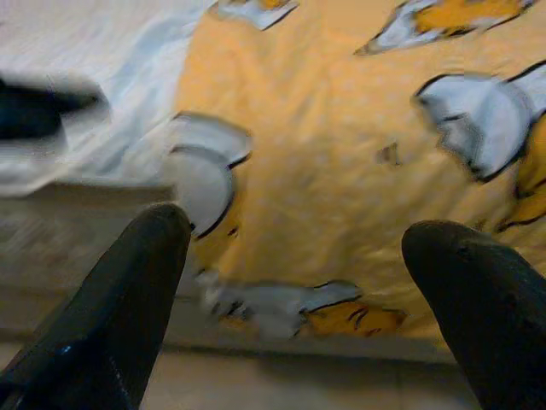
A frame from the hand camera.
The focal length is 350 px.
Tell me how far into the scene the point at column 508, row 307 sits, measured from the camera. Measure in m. 0.064 metres.
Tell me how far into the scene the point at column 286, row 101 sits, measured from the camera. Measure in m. 0.390 metres.
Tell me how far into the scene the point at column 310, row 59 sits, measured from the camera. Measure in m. 0.430 metres.
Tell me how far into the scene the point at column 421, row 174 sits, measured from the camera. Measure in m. 0.359 metres.
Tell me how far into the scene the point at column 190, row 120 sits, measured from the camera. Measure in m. 0.418 metres.
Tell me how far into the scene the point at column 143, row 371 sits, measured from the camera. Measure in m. 0.070 metres.
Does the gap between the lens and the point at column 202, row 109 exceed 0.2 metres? Yes.
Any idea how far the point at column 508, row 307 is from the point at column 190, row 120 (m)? 0.400 metres.
